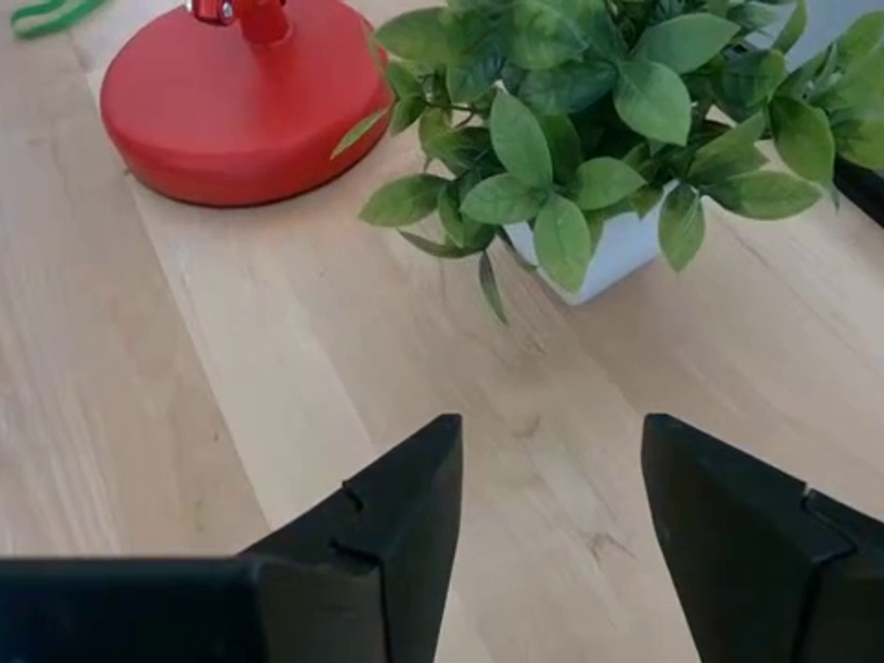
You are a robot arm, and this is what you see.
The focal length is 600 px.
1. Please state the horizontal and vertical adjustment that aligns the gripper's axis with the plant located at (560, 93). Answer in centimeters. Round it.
right 1 and up 6
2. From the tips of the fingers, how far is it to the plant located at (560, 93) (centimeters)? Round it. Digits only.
9
